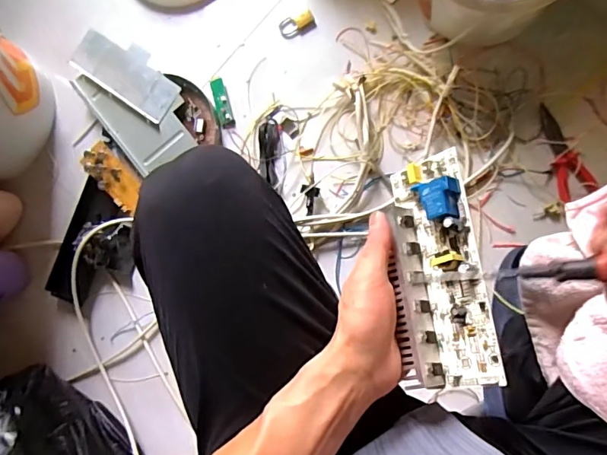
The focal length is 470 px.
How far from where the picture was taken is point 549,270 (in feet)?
0.975

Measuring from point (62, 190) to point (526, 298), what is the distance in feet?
2.510

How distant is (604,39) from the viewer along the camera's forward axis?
28.52 inches

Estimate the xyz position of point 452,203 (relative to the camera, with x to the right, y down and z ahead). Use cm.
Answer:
(12.3, -2.0, 38.5)

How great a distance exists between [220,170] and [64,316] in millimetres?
582

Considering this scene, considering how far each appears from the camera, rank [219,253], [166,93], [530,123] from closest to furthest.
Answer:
[219,253], [530,123], [166,93]

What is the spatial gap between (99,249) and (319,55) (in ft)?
1.604

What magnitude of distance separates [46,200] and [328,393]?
0.727 meters

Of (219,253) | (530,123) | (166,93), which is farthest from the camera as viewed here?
(166,93)

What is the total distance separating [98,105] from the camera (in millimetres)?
794

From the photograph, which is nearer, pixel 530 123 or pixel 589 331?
pixel 589 331

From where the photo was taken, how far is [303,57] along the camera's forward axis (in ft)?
2.590

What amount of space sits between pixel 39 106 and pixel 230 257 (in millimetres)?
635

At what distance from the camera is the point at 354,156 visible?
76.1 centimetres

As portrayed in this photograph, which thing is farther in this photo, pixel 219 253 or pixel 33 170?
pixel 33 170

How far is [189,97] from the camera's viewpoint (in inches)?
31.54

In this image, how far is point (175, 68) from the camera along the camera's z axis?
795 millimetres

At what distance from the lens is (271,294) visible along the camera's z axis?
0.376 meters

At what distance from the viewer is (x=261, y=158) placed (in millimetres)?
772

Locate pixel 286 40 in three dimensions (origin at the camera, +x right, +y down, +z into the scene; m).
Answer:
(-0.029, -0.317, 0.795)

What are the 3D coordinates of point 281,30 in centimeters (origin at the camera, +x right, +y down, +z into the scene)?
(-3.8, -33.5, 79.6)

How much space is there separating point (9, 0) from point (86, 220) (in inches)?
16.19

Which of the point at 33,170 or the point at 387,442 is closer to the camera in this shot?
the point at 387,442
